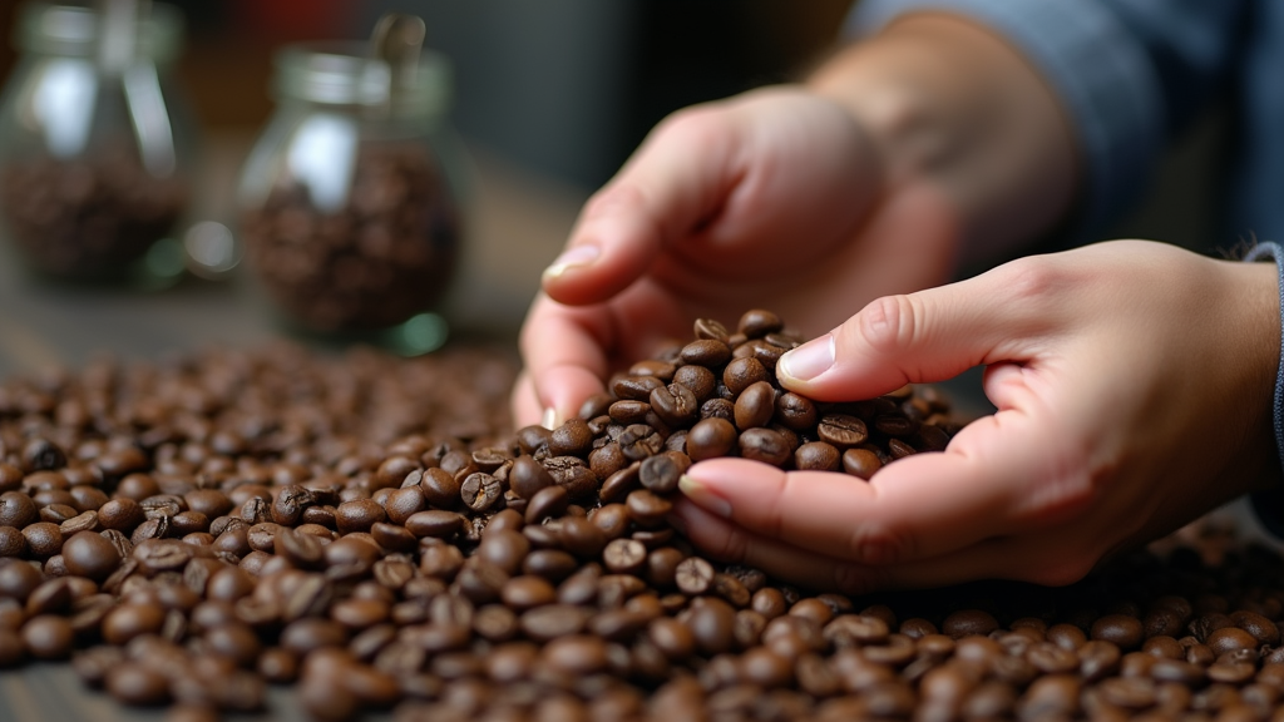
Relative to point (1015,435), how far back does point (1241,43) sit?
Point (1241,43) sits 23.2 centimeters further back.
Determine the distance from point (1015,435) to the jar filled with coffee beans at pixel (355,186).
Around 30.0 centimeters.
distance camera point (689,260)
I'd estimate 57.8 centimeters.
